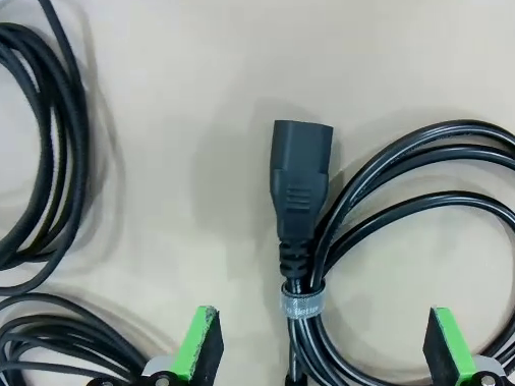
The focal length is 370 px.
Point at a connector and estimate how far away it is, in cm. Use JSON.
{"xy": [301, 146], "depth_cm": 13.2}
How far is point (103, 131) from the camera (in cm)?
13.6
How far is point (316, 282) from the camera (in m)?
0.15
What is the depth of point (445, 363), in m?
0.11
